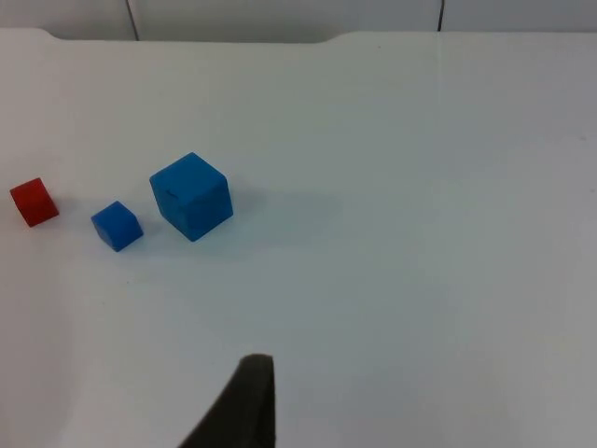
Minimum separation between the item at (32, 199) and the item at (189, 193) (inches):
4
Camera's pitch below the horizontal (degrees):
47
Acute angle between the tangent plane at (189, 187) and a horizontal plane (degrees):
1
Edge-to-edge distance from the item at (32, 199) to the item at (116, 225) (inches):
2
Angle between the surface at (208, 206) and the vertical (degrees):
2
